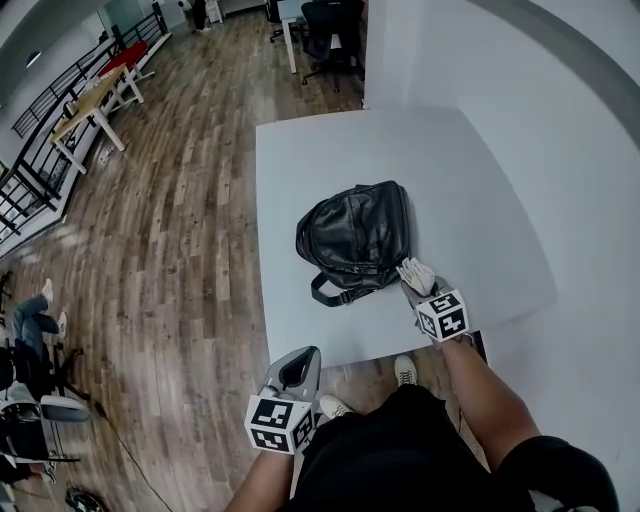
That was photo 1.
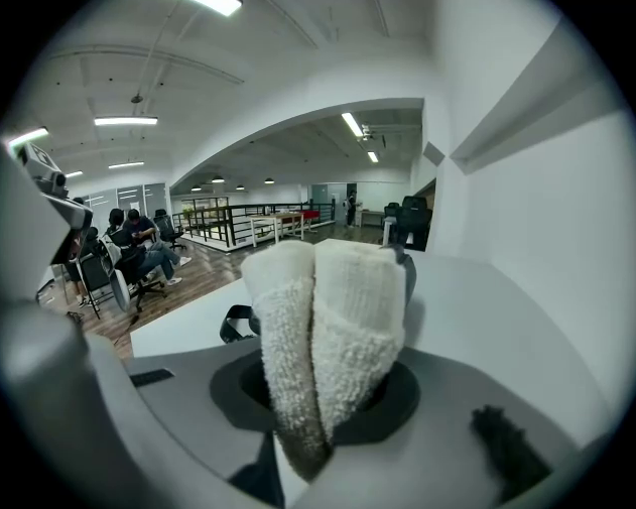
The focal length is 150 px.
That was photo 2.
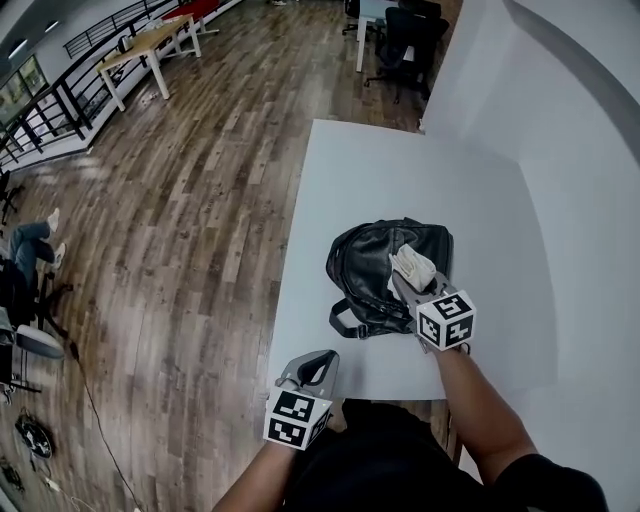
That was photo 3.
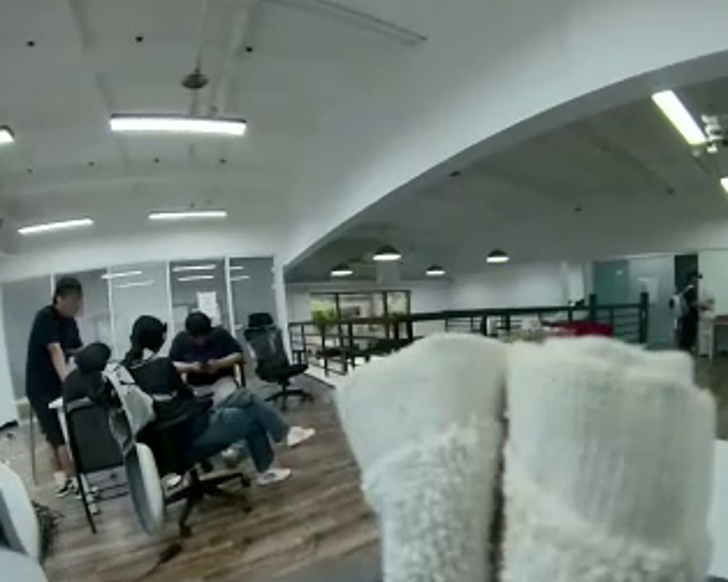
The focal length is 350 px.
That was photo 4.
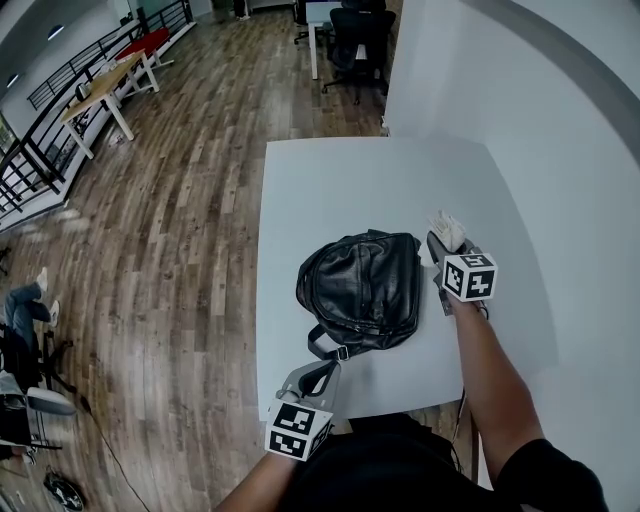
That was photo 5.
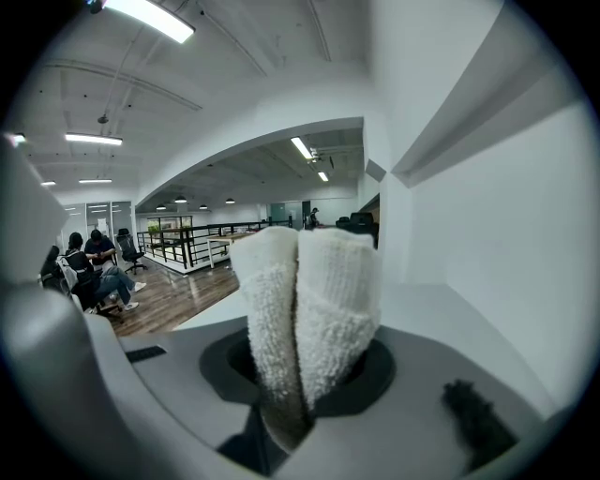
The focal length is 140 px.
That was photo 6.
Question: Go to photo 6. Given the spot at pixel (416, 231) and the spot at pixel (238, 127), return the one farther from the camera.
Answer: The farther one is the spot at pixel (238, 127).

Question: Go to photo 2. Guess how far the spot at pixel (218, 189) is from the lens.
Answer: It's 4.98 metres away.

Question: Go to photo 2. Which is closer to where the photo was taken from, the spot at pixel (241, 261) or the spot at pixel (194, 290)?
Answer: The spot at pixel (194, 290) is nearer.

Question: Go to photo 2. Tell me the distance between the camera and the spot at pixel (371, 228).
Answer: Depth: 5.94 metres.

